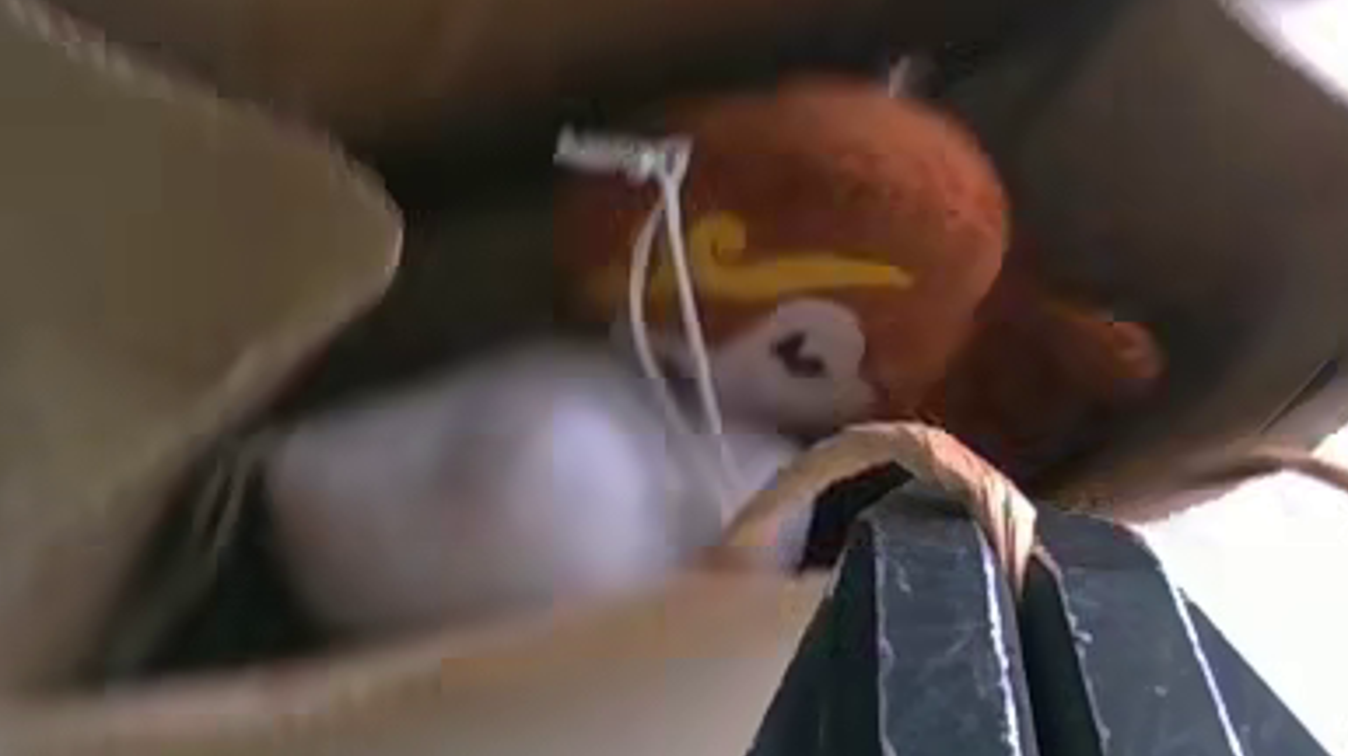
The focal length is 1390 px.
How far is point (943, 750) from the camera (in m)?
0.064
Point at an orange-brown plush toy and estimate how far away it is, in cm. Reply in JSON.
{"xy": [863, 292], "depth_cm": 23.1}
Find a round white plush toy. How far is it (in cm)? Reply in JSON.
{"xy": [526, 481], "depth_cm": 21.1}
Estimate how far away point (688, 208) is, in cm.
22.6
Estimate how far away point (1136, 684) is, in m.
0.069
